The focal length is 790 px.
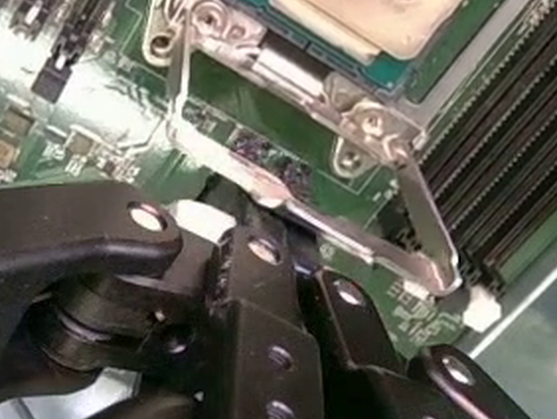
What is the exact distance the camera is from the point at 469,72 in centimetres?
19.4

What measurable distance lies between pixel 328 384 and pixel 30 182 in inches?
4.61

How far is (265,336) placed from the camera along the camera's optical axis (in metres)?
0.097

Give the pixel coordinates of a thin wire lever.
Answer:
[413,200]

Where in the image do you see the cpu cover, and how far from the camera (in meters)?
[309,87], 0.188 meters

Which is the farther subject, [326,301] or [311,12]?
[311,12]

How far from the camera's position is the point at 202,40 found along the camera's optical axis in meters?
0.180

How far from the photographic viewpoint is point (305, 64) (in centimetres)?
18.5

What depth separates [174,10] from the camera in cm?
17.6

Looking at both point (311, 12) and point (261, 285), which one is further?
point (311, 12)

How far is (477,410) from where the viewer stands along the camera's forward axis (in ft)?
0.373

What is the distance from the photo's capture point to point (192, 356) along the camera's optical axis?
0.335 feet

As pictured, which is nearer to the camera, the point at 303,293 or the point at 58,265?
the point at 58,265

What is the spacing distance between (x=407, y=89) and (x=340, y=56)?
20 mm

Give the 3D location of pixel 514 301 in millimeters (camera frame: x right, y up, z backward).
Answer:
(65, -26, -224)

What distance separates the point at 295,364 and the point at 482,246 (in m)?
0.134

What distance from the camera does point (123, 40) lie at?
183 mm

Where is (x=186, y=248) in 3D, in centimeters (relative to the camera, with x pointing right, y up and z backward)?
(-1.5, -0.6, -12.6)
